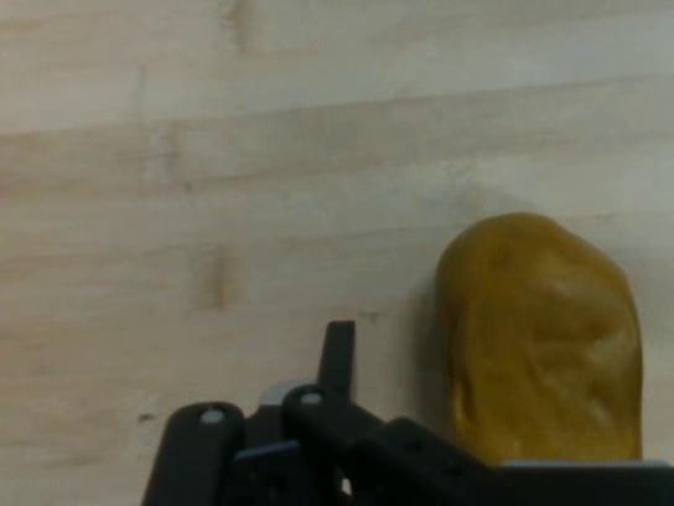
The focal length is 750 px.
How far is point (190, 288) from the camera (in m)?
0.27
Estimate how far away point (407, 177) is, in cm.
26.7
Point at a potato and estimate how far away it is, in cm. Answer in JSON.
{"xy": [538, 310], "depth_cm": 20.7}
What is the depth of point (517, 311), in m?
0.21
